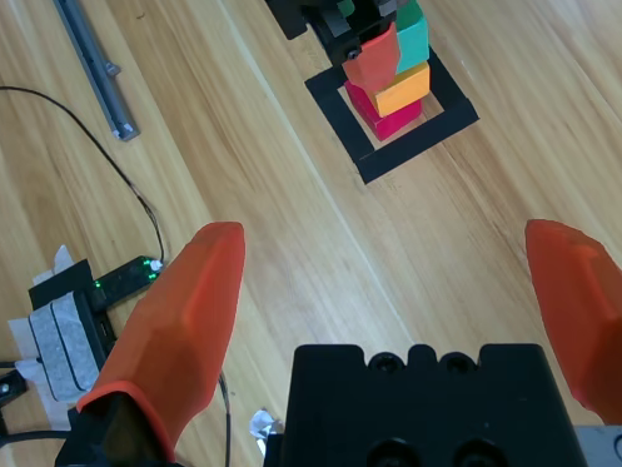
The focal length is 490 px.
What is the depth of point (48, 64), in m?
0.436
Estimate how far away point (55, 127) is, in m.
0.424
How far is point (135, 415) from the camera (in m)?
0.083
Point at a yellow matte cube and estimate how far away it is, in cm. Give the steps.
Position in the image: (409, 87)
Edges: (373, 105), (429, 77)
Span in the image = √((429 - 373)² + (105 - 77)²) = 63 px
Actual span ≈ 4.2 cm
Depth = focal length · actual span / span in the image = 490 · 4.2 / 63 = 32.7 cm
